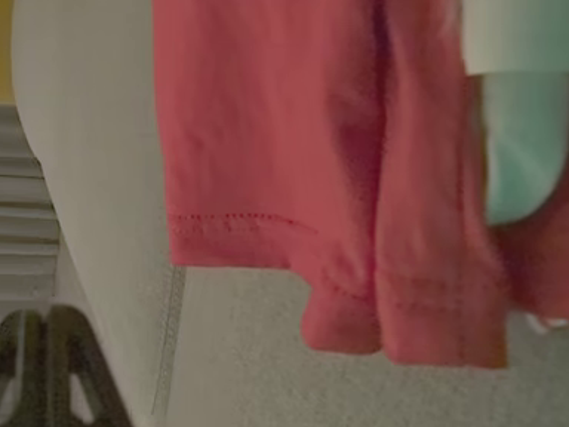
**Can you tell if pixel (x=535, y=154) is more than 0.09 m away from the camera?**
Yes

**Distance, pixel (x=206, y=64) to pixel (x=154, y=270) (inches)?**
~16.5 in

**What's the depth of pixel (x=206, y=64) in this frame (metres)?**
Approximately 0.209 m.

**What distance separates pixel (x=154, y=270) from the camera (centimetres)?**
Approximately 61.1 cm.

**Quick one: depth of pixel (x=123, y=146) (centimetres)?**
About 66.2 cm.

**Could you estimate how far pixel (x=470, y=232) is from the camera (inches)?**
Close to 5.8 in.

